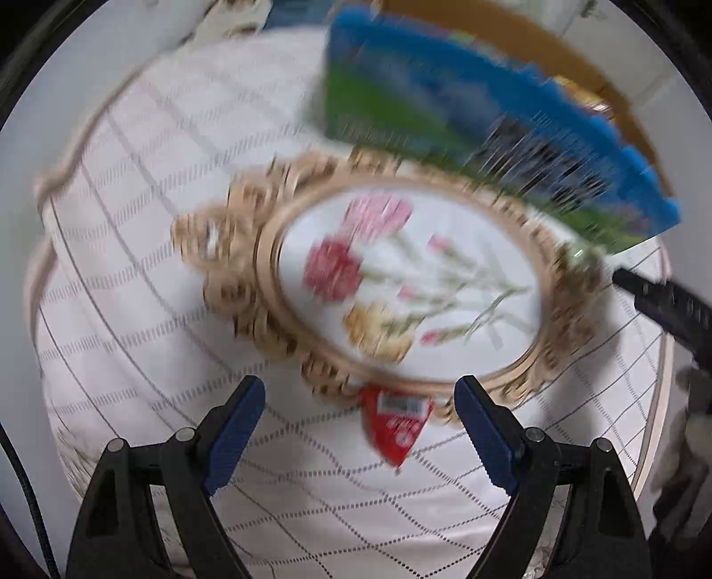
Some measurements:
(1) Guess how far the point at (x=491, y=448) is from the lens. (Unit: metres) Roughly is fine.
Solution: 0.07
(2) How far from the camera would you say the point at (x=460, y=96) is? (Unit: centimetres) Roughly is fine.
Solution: 11
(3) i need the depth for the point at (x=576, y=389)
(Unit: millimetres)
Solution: 202
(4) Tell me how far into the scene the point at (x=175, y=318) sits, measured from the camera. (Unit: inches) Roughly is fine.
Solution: 7
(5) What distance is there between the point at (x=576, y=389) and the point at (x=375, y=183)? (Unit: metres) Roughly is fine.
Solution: 0.27
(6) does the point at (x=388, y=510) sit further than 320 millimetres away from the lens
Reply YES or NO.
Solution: NO
